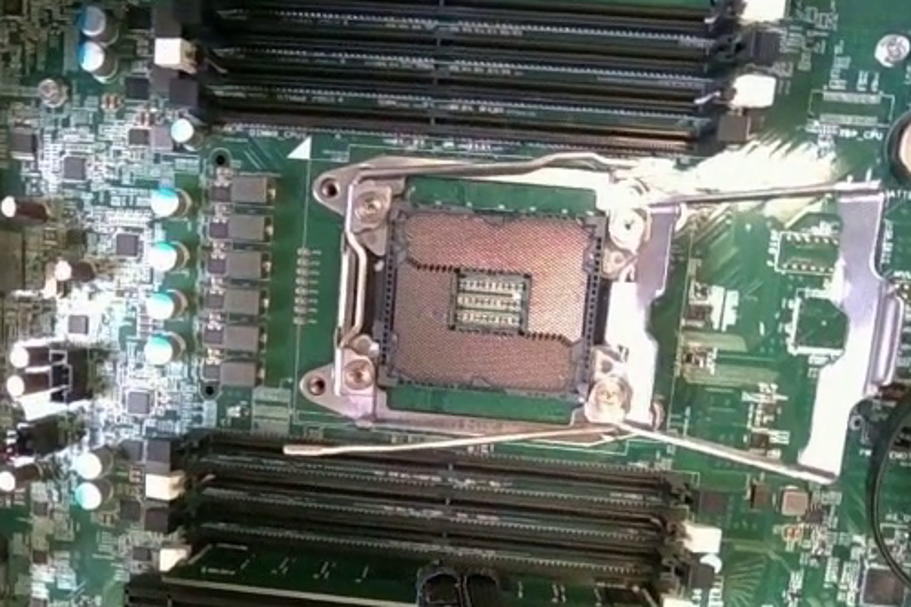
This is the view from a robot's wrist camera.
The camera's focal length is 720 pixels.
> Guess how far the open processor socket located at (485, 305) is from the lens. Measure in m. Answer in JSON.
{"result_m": 0.202}
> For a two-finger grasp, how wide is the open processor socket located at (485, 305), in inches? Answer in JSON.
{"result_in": 3.0}
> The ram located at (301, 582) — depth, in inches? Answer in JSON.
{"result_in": 7.4}
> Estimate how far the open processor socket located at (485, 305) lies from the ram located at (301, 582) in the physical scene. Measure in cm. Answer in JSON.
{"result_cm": 9.0}
